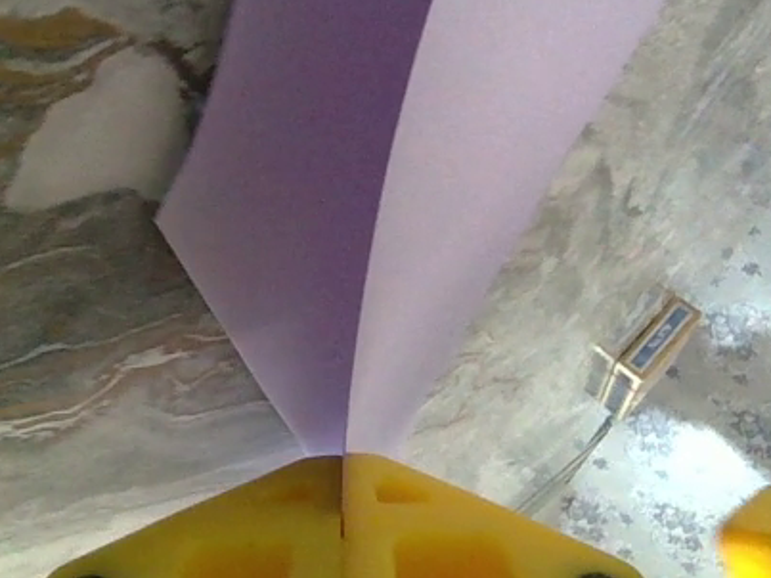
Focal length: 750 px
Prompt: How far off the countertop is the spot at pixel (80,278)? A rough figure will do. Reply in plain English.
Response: It's 0 mm up.

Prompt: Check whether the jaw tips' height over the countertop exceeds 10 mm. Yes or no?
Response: Yes

